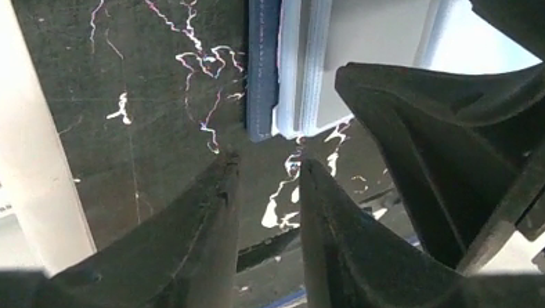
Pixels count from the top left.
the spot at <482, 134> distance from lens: 15 centimetres
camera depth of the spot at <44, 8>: 16 centimetres
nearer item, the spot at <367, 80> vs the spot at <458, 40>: The spot at <367, 80>
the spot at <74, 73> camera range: 19 centimetres
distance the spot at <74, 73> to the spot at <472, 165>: 12 centimetres
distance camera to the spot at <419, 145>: 18 centimetres
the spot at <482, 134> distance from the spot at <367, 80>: 5 centimetres
